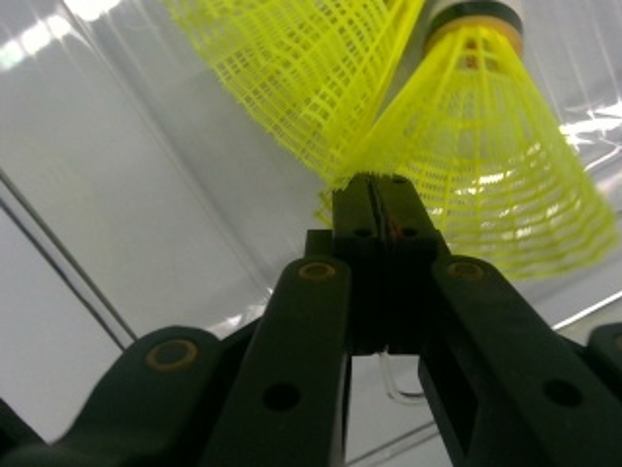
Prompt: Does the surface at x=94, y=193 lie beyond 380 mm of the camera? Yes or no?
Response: No

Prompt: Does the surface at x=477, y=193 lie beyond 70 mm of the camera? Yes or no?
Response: Yes

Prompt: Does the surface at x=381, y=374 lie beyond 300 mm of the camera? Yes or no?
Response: No

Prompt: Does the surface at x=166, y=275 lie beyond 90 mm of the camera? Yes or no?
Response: Yes

